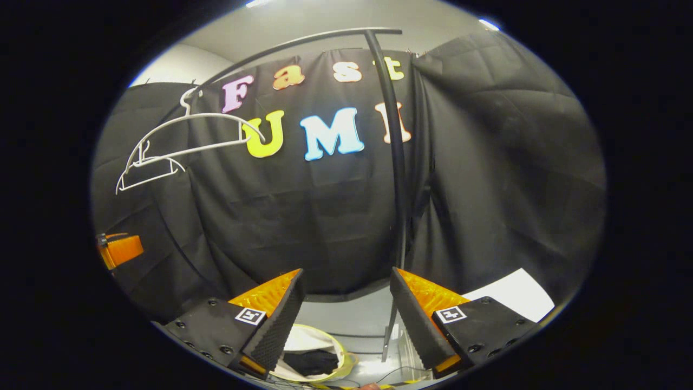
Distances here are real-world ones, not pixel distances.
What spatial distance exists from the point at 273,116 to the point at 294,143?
27.2 cm

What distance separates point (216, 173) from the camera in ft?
2.905

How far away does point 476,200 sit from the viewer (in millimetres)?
691

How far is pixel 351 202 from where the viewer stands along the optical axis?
101.2 cm

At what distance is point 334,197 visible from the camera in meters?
0.996

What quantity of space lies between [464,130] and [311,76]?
0.970m

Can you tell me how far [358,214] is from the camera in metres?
1.035

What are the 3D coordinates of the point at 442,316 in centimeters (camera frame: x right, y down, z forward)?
(4.9, 6.9, 6.0)

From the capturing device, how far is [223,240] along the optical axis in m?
0.935

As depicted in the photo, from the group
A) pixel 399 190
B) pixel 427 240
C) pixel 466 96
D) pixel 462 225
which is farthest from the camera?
pixel 427 240

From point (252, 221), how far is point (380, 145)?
0.947m

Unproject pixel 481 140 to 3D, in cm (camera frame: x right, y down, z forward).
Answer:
(62.4, -31.4, 58.9)

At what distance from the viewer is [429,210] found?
3.306 feet

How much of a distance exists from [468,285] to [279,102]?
1740 mm

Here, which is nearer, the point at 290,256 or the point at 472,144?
the point at 472,144

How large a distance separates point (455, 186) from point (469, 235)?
11.99 inches

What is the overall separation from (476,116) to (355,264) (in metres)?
1.221

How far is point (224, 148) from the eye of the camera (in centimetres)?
87.5

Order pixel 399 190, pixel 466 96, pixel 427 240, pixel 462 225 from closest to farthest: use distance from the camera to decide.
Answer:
1. pixel 399 190
2. pixel 466 96
3. pixel 462 225
4. pixel 427 240

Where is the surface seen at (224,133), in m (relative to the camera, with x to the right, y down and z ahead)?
(-0.830, -0.501, 0.870)

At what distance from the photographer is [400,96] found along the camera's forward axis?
0.840 metres

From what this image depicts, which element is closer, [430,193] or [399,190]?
[399,190]

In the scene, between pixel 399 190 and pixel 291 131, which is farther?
pixel 291 131
